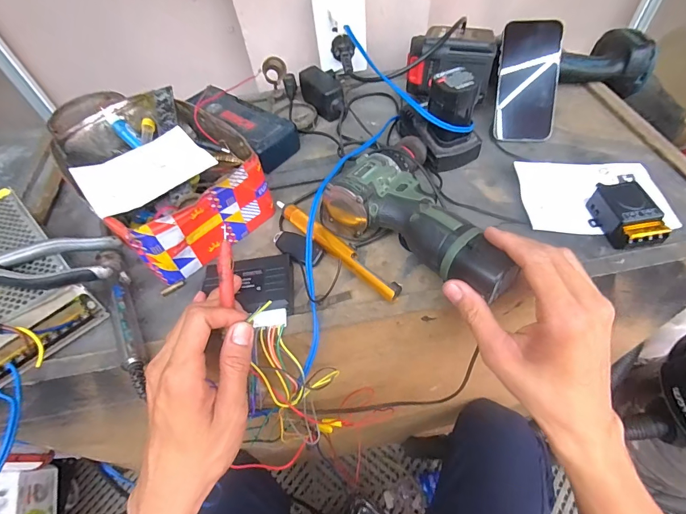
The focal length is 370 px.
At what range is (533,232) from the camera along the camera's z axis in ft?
1.257

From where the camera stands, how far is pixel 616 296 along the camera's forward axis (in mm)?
396

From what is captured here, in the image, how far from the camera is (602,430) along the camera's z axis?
271 millimetres

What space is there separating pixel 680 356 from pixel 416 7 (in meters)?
0.693

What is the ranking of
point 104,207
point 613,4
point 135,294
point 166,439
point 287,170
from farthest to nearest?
point 613,4 → point 287,170 → point 135,294 → point 104,207 → point 166,439

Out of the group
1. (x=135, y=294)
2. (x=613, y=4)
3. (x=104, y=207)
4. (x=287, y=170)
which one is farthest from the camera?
(x=613, y=4)

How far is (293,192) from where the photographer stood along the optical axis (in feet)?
1.524

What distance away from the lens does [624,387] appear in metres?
0.747

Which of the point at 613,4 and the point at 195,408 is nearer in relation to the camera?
the point at 195,408

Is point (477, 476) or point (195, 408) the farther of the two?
point (477, 476)

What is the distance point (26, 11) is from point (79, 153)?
0.348 metres

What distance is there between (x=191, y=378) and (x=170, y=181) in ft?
0.674

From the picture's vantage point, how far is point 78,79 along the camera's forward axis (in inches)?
26.57

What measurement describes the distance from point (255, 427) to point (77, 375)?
19.7cm

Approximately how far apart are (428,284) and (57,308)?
34.7 centimetres

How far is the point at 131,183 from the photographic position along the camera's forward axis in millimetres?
369

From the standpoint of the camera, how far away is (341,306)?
0.355m

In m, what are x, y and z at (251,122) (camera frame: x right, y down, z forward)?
(-0.122, -0.179, 0.495)

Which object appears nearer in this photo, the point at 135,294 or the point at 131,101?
the point at 135,294

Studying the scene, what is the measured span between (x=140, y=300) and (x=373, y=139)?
1.084 ft

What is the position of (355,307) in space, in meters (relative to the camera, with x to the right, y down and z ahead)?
(0.012, 0.048, 0.351)

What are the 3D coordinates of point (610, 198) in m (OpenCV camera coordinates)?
(0.269, -0.059, 0.373)

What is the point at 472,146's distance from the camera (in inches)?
17.80
